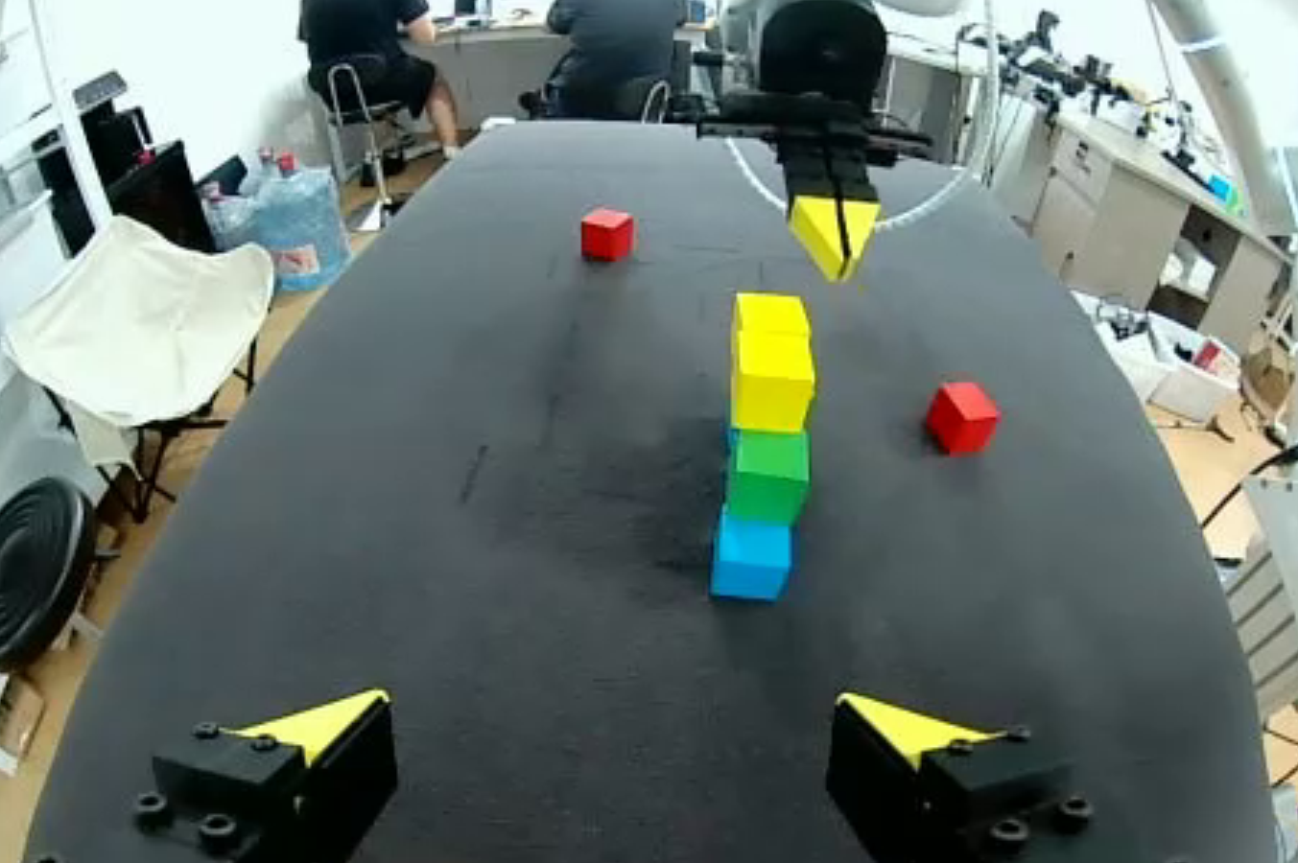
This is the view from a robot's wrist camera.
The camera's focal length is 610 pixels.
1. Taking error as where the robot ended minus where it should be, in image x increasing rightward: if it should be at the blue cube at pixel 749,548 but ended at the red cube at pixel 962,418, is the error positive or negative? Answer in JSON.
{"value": "positive"}
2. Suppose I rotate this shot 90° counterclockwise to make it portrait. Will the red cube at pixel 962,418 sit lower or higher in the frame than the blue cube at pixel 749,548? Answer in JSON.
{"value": "higher"}
